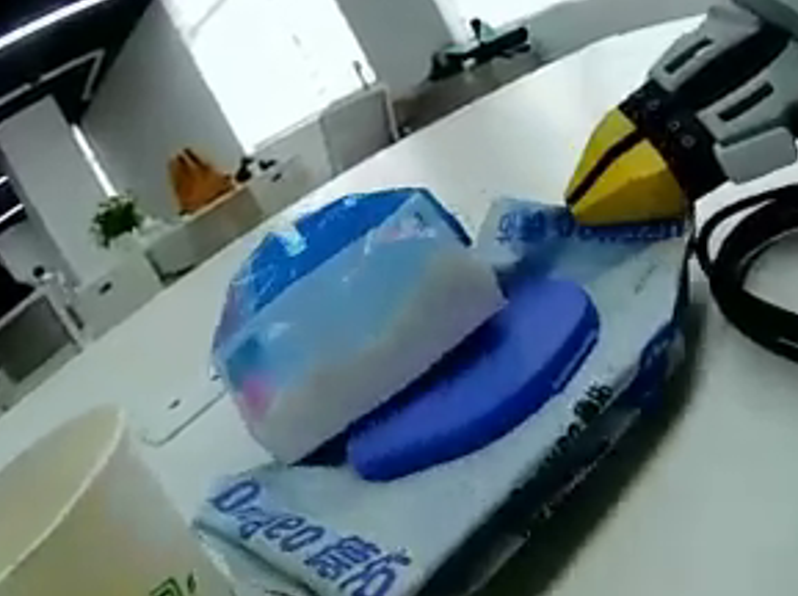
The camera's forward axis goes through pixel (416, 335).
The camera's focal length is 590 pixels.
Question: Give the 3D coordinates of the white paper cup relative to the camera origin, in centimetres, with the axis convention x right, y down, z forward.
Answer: (-5.6, 3.9, 8.9)

